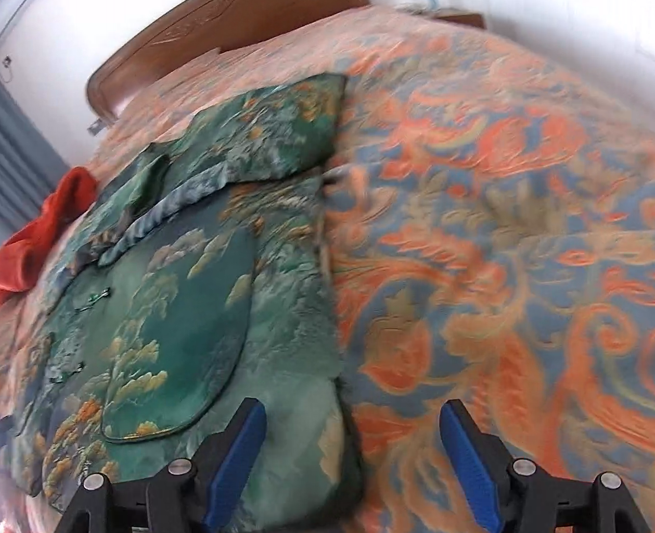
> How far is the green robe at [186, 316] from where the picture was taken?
0.181m
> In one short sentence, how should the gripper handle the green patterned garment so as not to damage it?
Pinch a fold of the fabric gently and lift it slowly, so that the cloth and its fastenings are not strained.
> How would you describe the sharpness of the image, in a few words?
Somewhat soft and slightly blurred.
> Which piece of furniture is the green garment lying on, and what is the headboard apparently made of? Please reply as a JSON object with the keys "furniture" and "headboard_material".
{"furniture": "bed", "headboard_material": "wood"}
